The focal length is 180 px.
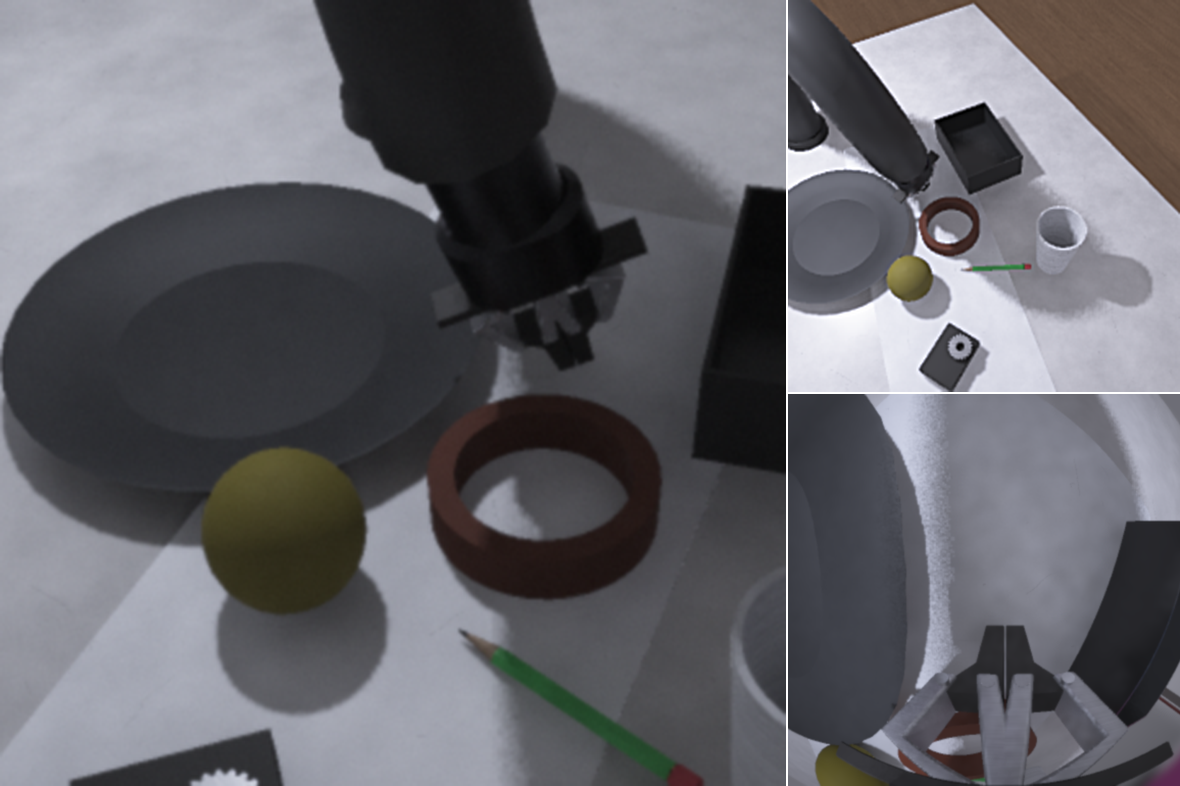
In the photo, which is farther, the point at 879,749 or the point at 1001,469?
the point at 879,749

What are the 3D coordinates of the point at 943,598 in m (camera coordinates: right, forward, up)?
(-0.019, 0.085, -0.004)

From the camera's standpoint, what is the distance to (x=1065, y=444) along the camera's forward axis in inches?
3.03

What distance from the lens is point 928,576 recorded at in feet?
0.266

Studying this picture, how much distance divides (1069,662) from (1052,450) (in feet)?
0.450

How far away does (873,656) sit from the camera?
0.216 ft

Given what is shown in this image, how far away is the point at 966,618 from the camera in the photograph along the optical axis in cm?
8.9

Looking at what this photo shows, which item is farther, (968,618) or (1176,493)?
(1176,493)

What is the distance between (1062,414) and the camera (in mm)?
71

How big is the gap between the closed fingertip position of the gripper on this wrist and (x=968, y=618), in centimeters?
2.0

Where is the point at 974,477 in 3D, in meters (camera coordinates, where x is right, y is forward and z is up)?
(-0.006, 0.074, 0.052)

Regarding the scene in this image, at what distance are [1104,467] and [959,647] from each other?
0.482ft

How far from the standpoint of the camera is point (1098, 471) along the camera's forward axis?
8.5 cm

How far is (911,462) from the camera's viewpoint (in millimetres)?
66

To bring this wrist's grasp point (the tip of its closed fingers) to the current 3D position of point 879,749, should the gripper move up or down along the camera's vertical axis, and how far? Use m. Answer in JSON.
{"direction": "down", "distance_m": 0.118}

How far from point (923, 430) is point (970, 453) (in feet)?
0.094

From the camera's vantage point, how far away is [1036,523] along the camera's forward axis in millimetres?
85

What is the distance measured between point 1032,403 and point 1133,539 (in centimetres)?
11.0

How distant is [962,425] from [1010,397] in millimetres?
40

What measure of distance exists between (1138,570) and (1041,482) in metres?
0.079

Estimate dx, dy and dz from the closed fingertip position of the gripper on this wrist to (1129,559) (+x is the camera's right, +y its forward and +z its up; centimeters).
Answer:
(8.4, 0.5, 4.4)

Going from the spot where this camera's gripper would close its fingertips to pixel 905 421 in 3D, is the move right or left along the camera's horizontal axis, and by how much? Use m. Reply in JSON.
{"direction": "left", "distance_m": 0.053}

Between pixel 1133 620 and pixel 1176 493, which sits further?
pixel 1176 493

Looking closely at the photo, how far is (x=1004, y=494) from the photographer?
7.9cm

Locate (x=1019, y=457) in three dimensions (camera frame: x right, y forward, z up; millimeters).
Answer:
(16, 75, 68)
